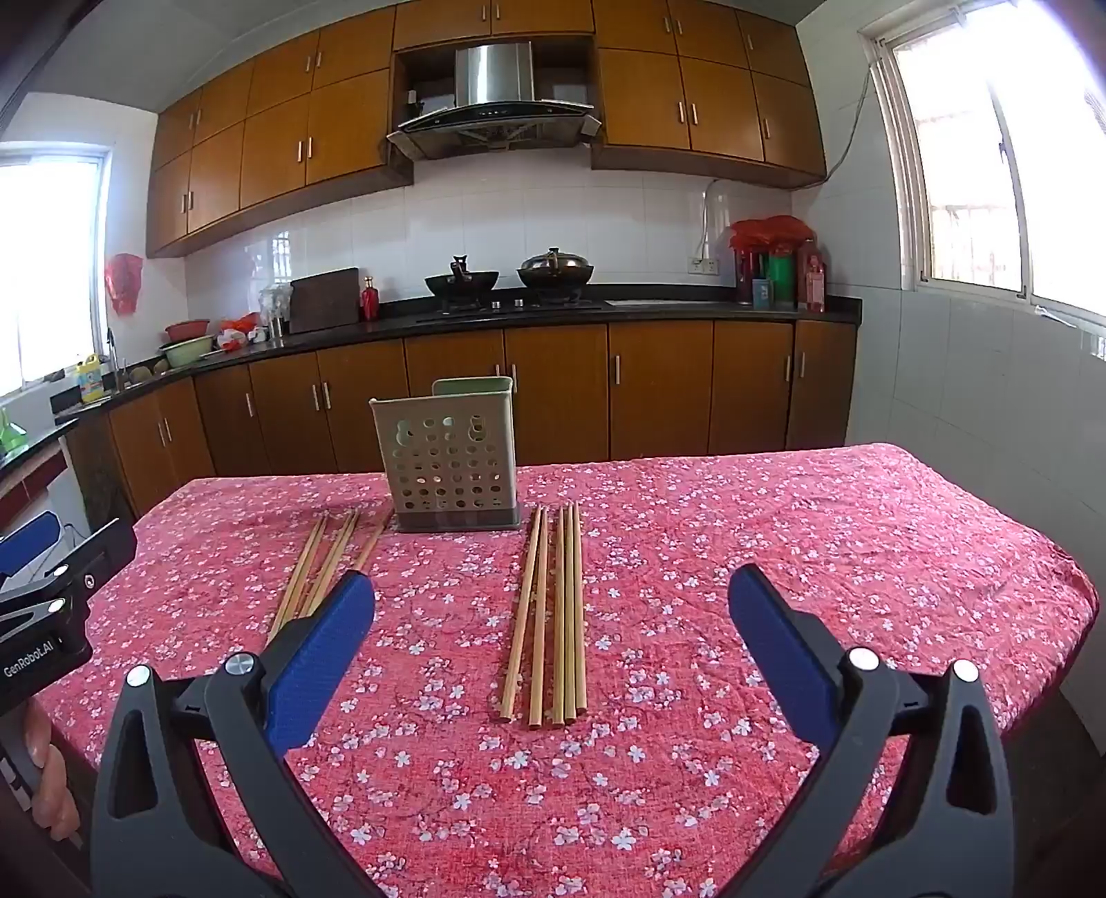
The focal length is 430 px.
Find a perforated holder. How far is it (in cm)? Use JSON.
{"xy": [447, 447], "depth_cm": 38.3}
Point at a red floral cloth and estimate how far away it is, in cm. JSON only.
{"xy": [654, 796], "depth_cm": 16.0}
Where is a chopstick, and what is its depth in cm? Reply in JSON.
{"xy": [536, 519], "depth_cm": 42.7}
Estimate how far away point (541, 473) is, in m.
0.538
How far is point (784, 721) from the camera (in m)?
0.188
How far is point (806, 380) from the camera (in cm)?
156.5
